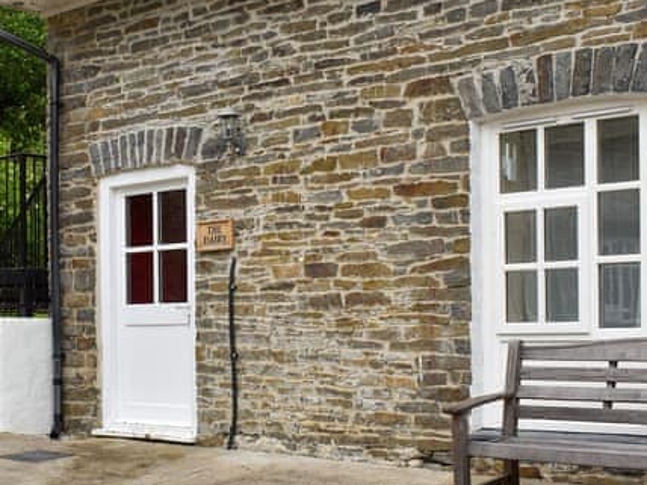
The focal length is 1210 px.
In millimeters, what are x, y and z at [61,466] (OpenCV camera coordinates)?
(-1893, 1613, 8765)

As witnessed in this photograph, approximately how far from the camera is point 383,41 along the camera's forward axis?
8164 mm

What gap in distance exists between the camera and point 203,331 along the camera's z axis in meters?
9.36

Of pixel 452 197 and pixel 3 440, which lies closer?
pixel 452 197

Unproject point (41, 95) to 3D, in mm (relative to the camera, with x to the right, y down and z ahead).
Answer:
(-7249, -3765, 30723)

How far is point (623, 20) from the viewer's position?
23.0 feet

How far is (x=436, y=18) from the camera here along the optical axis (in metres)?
7.88

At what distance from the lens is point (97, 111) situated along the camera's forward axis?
10.1 metres

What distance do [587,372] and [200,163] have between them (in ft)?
12.8

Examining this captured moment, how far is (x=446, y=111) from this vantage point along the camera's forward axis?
307 inches

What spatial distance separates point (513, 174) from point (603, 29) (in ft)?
3.54

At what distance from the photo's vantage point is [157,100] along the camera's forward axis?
9.64m

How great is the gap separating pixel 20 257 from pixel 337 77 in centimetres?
388

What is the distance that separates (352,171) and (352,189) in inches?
4.9

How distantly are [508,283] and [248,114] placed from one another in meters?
2.47

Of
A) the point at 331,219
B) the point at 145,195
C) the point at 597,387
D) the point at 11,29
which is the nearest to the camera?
the point at 597,387

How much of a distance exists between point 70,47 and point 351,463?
14.9 ft

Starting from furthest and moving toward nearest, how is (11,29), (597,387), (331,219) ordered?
(11,29)
(331,219)
(597,387)

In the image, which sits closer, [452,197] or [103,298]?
[452,197]

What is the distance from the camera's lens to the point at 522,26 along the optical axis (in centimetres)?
744

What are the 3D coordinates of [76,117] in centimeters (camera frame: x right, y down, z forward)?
(-214, -108, 1035)

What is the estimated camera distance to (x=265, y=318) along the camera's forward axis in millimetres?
8913

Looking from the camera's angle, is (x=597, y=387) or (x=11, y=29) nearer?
(x=597, y=387)
